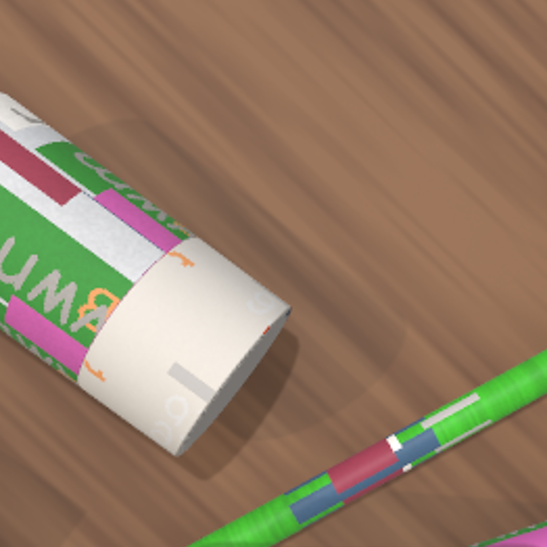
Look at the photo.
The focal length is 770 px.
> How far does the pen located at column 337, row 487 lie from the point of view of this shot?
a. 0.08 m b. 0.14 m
b. 0.14 m
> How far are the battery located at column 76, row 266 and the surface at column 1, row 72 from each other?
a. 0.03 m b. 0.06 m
b. 0.06 m
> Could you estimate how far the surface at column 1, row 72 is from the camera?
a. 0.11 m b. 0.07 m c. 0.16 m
c. 0.16 m
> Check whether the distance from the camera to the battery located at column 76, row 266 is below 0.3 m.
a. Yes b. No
a. Yes
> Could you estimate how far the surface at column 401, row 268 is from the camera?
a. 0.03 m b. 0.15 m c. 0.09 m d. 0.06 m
b. 0.15 m
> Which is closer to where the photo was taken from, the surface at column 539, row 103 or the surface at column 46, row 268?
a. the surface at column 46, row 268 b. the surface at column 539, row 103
a. the surface at column 46, row 268
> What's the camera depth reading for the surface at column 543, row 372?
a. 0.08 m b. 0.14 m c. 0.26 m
b. 0.14 m
